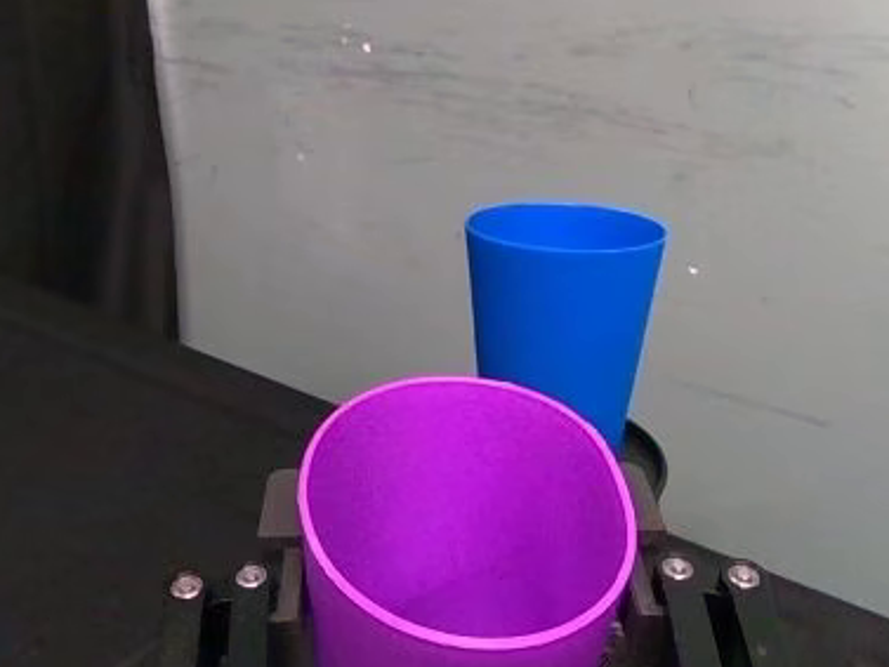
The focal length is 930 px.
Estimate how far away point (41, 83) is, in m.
0.943
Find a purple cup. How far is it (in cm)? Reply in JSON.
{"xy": [456, 547], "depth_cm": 17.2}
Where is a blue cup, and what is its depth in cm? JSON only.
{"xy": [564, 314], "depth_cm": 27.5}
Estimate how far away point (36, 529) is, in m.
0.432
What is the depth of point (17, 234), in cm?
95.0
